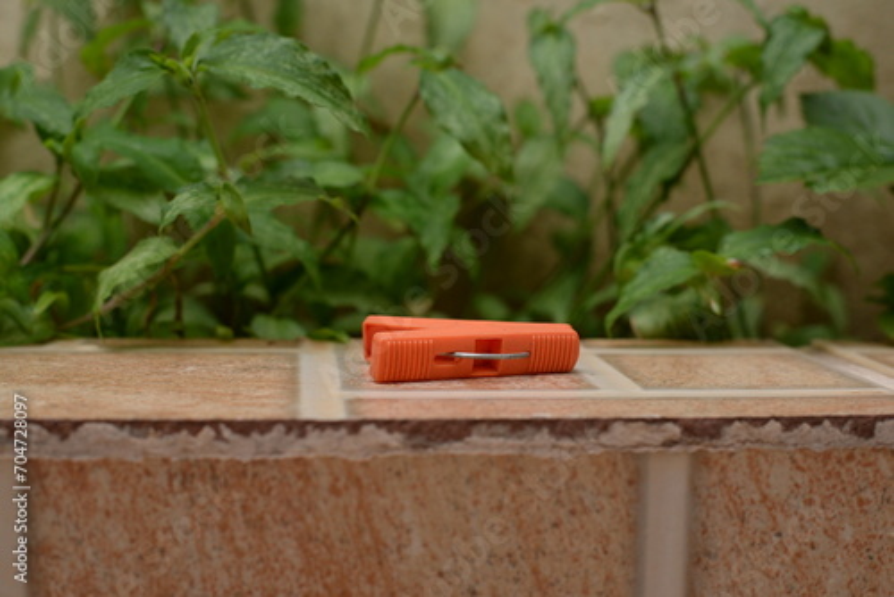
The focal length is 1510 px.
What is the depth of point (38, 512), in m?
0.476
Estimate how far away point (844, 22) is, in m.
0.725
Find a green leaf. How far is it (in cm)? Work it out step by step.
Position in the image: (283, 72)
Edge pixels: (215, 45), (365, 122)
Apparent span = sqrt((365 - 215)**2 + (122 - 45)**2) = 169 px
Real span ~ 6.3 cm
Depth = focal length * real span / apparent span = 1510 * 6.3 / 169 = 56.3 cm
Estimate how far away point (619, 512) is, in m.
0.486
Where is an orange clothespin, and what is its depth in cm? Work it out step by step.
Position in the image: (463, 347)
Edge pixels: (363, 347), (578, 349)
Apparent span = sqrt((578 - 363)**2 + (349 - 347)**2) = 215 px
Real span ~ 7.5 cm
Depth = focal length * real span / apparent span = 1510 * 7.5 / 215 = 52.7 cm
